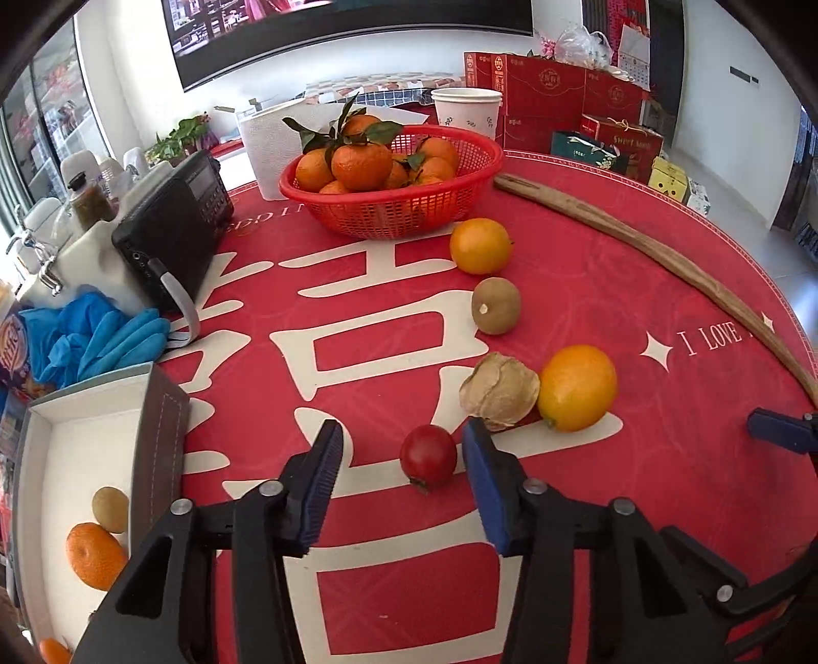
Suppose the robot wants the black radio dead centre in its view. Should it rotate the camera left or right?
left
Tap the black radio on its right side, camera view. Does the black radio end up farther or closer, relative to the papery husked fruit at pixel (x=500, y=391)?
farther
